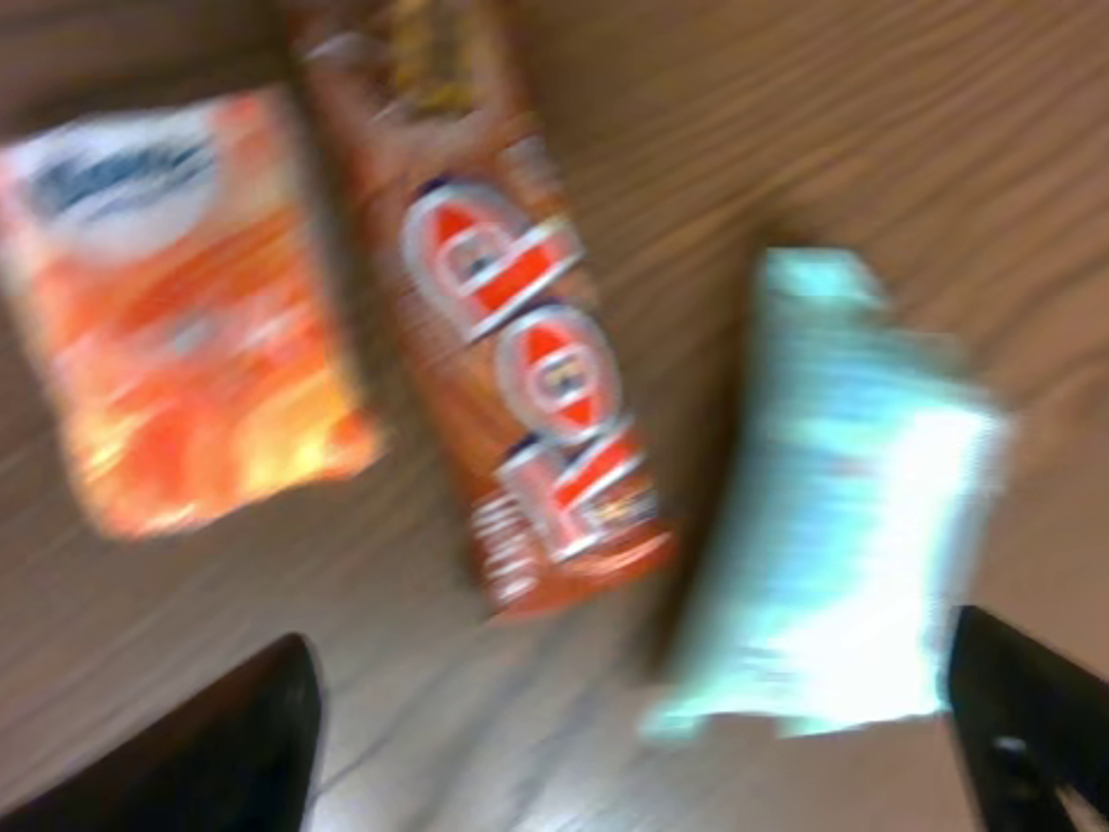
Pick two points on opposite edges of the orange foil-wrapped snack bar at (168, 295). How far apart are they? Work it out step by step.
Real size ≈ 7.4 cm
Endpoints: (112, 116), (235, 506)
Size in the image = sqrt((235 - 112)^2 + (506 - 116)^2) = 409 px
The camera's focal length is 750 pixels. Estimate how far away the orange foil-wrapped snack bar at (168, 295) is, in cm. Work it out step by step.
Distance from the camera = focal length * real size / size in the image = 750 * 7.4 / 409 = 13.6 cm
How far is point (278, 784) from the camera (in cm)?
8.5
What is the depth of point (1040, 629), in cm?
25.5
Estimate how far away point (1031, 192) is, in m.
0.24
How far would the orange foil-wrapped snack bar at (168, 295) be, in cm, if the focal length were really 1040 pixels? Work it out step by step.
Distance from the camera = focal length * real size / size in the image = 1040 * 7.4 / 409 = 18.8 cm
